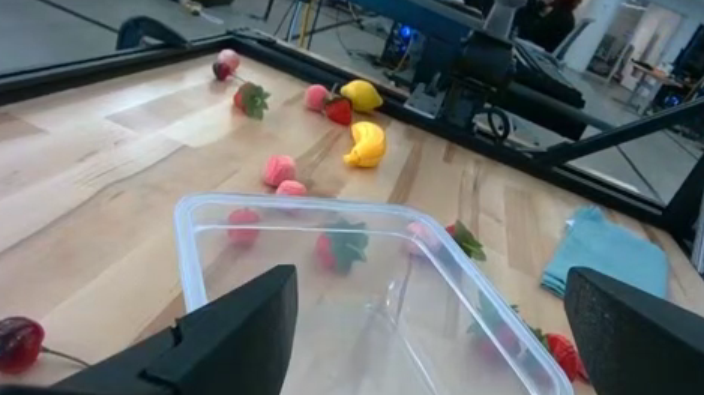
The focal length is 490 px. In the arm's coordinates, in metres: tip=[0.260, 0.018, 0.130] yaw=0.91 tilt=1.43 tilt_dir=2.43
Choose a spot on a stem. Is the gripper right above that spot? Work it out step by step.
Stem: at (50, 352)
Where the gripper would land: below the image
Offset right in the image ~ -0.133 m
Offset up in the image ~ 0.089 m
Image right, in the arm's axes = (cos(yaw), sin(yaw)) = (cos(0.91), sin(0.91)) = (0.614, 0.790)
Image up, in the arm's axes = (-sin(yaw), cos(yaw)) = (-0.790, 0.614)
Move = offset right * image right + offset up * image up = -0.133 * (0.614, 0.790) + 0.089 * (-0.790, 0.614) = (-0.152, -0.050) m
Goal = tip + move = (0.260, 0.018) + (-0.152, -0.050) = (0.108, -0.032) m
Length of the move = sqrt((-0.152)**2 + (-0.050)**2) = 0.160 m
Lined up (within 0.02 m)? 0.160 >= 0.02, so no
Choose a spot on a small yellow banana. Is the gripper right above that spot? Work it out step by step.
Small yellow banana: at (367, 152)
Where the gripper would land: below the image
Offset right in the image ~ 0.015 m
Offset up in the image ~ 0.421 m
Image right, in the arm's axes = (cos(yaw), sin(yaw)) = (cos(0.91), sin(0.91)) = (0.614, 0.790)
Image up, in the arm's axes = (-sin(yaw), cos(yaw)) = (-0.790, 0.614)
Move = offset right * image right + offset up * image up = 0.015 * (0.614, 0.790) + 0.421 * (-0.790, 0.614) = (-0.323, 0.270) m
Goal = tip + move = (0.260, 0.018) + (-0.323, 0.270) = (-0.063, 0.288) m
Length of the move = sqrt((-0.323)**2 + 0.270**2) = 0.421 m
Lined up (within 0.02 m)? 0.421 >= 0.02, so no
